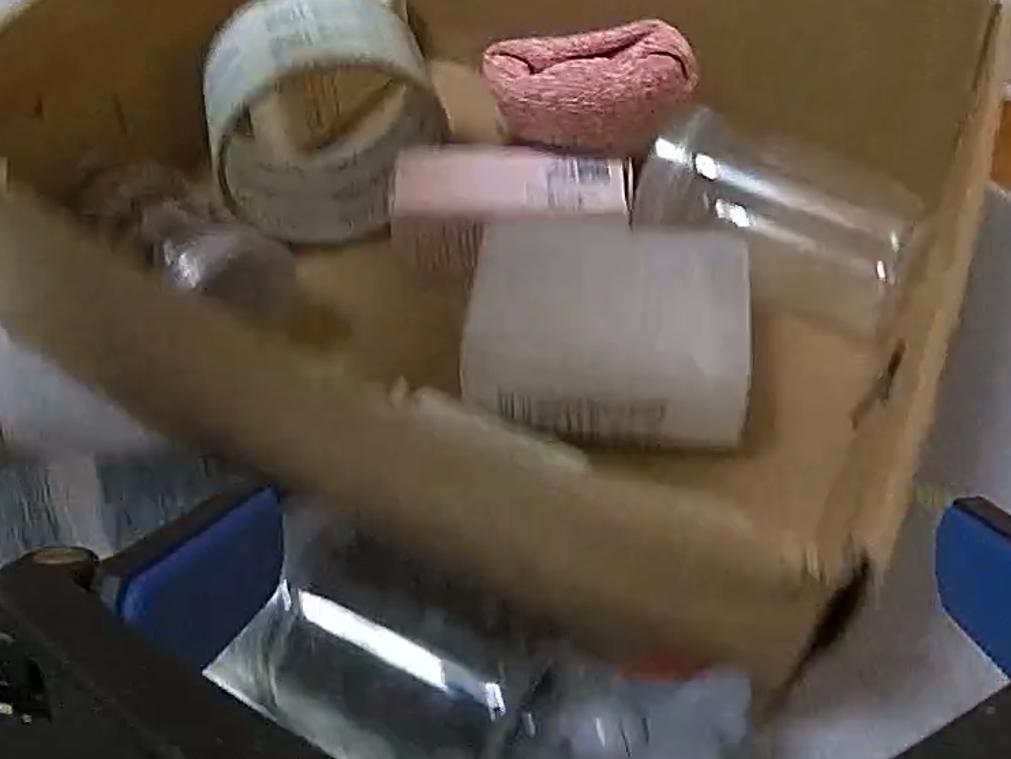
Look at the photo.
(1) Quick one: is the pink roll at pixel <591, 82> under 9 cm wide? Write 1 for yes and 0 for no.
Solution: 1
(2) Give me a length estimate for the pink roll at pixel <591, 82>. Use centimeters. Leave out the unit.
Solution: 6.8
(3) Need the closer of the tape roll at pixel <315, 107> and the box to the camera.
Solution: box
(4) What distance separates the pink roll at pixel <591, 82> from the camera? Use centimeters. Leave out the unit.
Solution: 32.7
